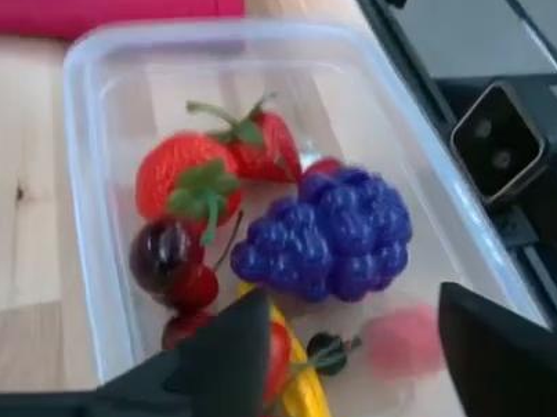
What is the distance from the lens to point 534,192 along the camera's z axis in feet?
0.627

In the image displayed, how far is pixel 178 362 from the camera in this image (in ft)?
0.222

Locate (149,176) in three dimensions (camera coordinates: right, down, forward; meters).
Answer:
(-0.045, -0.011, 0.162)

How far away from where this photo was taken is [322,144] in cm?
23.0

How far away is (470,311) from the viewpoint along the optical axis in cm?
8.5

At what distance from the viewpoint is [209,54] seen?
0.189m

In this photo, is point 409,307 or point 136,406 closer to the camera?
point 136,406

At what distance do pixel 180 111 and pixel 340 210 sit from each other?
116 mm

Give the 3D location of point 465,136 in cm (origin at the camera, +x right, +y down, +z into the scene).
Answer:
(9.4, -3.7, 22.1)

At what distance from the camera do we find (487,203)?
207 mm

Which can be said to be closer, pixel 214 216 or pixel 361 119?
pixel 214 216

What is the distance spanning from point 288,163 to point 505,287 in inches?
3.84

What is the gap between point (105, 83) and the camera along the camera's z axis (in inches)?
6.50

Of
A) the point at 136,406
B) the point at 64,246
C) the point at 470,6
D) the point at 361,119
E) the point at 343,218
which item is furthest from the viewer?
the point at 470,6

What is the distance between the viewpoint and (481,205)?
0.210 metres

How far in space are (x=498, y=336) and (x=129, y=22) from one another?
0.771 feet

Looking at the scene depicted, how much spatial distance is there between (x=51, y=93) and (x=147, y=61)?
71 millimetres

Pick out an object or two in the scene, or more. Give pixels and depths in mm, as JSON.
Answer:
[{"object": "dark red cherry", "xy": [162, 257], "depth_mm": 131}, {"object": "blurred pinkish-red berry", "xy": [401, 341], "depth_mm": 172}]
